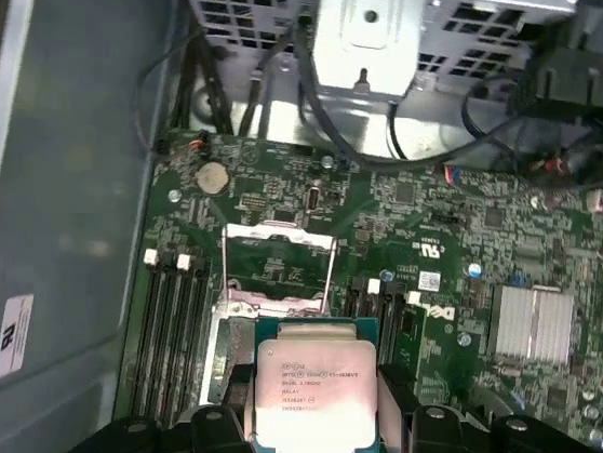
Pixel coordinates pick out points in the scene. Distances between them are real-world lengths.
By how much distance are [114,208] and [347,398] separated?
16.1 centimetres

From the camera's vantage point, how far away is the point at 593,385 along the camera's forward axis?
270mm

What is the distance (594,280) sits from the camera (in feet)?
0.897

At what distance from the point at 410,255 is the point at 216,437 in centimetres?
19.9

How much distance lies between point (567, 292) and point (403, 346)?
0.113 metres

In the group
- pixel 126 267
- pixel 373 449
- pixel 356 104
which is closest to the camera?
pixel 373 449

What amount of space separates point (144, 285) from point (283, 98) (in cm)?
15.5

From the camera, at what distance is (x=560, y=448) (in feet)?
0.327

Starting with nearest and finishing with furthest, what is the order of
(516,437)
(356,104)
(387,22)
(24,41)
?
1. (516,437)
2. (24,41)
3. (387,22)
4. (356,104)

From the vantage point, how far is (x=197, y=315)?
269mm

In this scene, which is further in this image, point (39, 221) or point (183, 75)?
point (183, 75)

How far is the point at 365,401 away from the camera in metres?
0.153

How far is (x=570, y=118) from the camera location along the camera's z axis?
0.224m

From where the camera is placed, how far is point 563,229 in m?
0.275

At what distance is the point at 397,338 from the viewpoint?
10.35 inches

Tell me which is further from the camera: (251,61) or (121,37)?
(251,61)

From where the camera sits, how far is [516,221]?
276 mm

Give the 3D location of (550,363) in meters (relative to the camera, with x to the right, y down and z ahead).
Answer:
(0.154, 0.085, 0.269)

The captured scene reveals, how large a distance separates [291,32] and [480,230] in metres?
0.171

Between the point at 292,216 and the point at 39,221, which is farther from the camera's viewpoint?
the point at 292,216

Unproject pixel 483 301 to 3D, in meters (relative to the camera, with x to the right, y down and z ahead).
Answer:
(0.114, 0.047, 0.273)

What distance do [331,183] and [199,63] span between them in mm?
123

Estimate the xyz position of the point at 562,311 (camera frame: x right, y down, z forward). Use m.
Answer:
(0.159, 0.052, 0.264)
